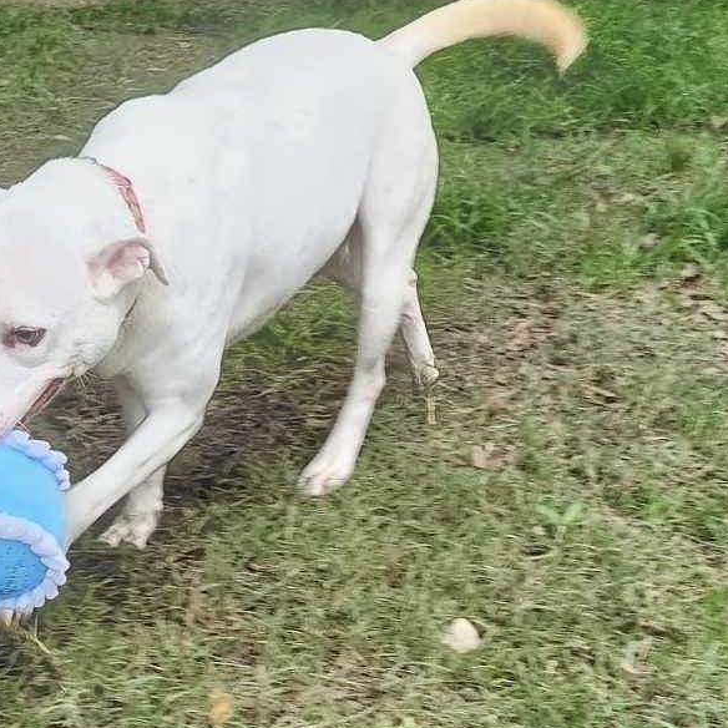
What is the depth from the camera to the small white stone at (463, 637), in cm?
279.5
